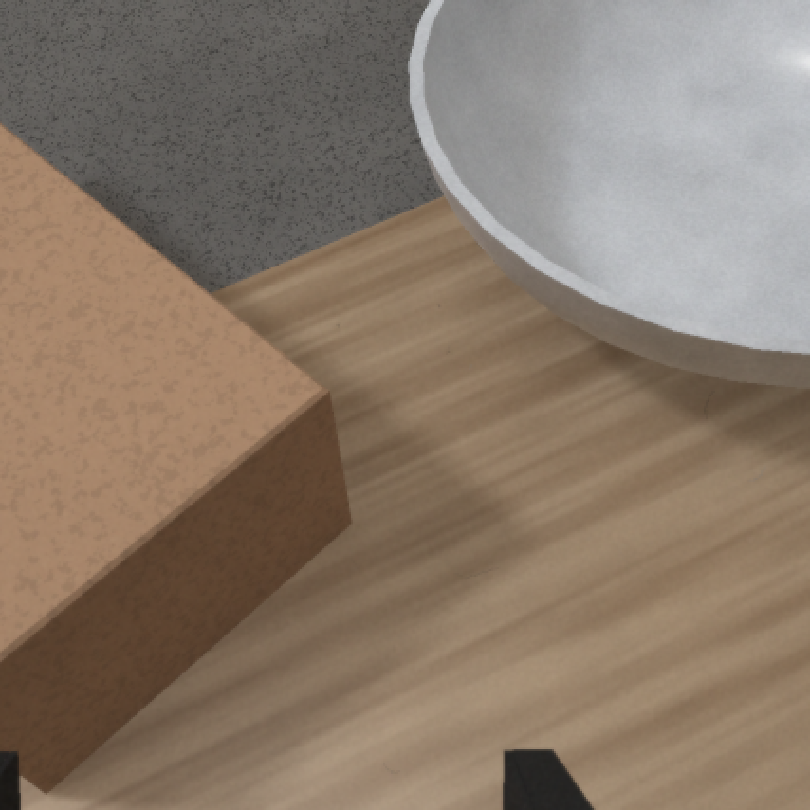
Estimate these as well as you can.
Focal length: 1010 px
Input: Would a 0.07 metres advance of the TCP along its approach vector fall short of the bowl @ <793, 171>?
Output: Yes.
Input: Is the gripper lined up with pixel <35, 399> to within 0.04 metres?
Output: No.
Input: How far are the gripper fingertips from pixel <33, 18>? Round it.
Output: About 0.28 metres.
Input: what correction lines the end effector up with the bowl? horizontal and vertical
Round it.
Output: Right: 0.12 metres / up: 0.09 metres.
